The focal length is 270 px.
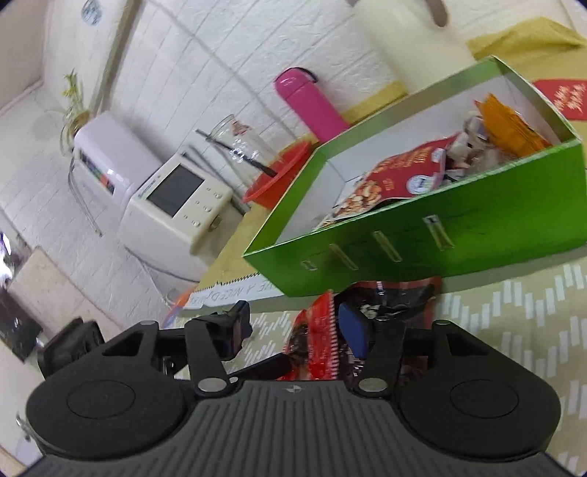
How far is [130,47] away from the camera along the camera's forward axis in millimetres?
534

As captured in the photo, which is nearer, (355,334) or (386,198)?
(355,334)

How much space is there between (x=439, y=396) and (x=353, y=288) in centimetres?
14.2

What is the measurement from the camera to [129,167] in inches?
26.32

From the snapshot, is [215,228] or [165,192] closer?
[165,192]

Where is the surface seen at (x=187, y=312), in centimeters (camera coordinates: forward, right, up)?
(51.2, -22.1, -15.0)

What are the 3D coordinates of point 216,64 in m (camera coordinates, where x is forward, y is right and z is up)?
(0.523, -0.185, 0.406)

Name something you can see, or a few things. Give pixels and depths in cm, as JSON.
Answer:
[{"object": "red packet", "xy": [319, 341], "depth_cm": 15.4}, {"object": "green box", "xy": [440, 242], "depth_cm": 14.3}, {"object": "red nut bag", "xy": [396, 180], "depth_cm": 20.9}, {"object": "orange packet", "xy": [510, 125], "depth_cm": 12.0}, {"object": "white appliance", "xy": [172, 206], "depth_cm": 68.3}]

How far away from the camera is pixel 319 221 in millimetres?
349

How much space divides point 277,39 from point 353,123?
0.770ft

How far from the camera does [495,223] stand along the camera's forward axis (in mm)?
115

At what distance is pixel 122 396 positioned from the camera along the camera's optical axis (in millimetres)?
44

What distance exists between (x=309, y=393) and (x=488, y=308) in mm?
131

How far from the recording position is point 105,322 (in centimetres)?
86.0

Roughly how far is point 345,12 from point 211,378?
0.539m

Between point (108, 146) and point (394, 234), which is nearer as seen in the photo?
point (394, 234)

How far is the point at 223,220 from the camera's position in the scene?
81.3 centimetres

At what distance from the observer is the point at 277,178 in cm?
48.2
